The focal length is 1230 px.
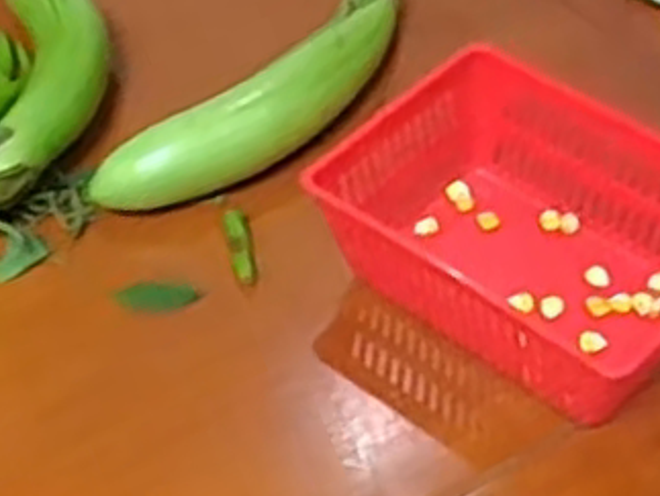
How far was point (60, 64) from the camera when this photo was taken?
583mm

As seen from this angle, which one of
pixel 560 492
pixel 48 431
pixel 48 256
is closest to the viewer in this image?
pixel 560 492

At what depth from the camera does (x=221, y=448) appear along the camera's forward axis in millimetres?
494

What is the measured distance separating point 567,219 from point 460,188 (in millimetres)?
51

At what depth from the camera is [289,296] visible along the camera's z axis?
52.9cm

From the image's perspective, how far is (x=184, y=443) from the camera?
0.496 m

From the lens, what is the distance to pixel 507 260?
0.537 metres

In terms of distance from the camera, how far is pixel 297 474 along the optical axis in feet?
1.582

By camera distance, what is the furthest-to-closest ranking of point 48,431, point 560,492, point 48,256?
point 48,256
point 48,431
point 560,492

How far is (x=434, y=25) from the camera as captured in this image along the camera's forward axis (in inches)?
26.38

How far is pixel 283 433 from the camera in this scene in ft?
1.619

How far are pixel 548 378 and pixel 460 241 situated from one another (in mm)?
85

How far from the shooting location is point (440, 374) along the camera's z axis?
1.635 ft

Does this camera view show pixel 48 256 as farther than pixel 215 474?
Yes

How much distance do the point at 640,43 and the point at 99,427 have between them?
13.31 inches

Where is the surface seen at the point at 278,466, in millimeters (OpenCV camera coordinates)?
(-20, 87, 485)

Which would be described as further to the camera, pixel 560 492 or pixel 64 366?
pixel 64 366

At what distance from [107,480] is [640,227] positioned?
246 millimetres

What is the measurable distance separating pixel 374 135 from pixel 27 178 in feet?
0.517

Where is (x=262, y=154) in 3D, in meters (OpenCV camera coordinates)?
(-0.032, -0.044, 0.582)

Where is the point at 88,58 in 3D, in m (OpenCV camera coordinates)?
(-0.116, -0.091, 0.601)

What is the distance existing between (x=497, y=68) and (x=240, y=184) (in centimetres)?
13.1
